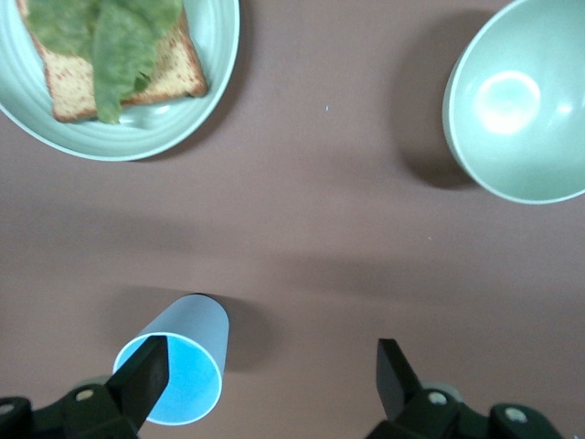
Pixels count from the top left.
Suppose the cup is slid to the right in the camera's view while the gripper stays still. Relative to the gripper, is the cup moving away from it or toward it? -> Toward it
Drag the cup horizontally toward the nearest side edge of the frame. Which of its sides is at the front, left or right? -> Left
